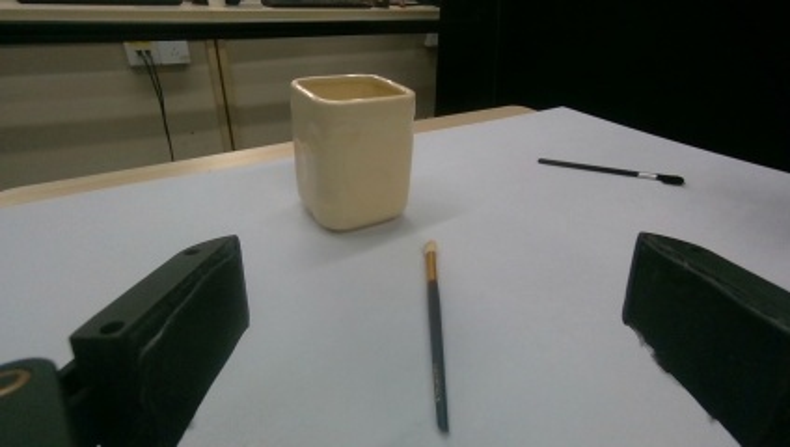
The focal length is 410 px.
Could you tell me the width of the cream square cup?
[a] 0.095 m [b] 0.055 m

[a] 0.095 m

So how far away from us is the cream square cup in this picture?
[a] 0.093 m [b] 0.487 m [c] 0.162 m [d] 0.281 m

[d] 0.281 m

So how long's the cream square cup?
[a] 0.135 m [b] 0.264 m [c] 0.069 m [d] 0.035 m

[a] 0.135 m

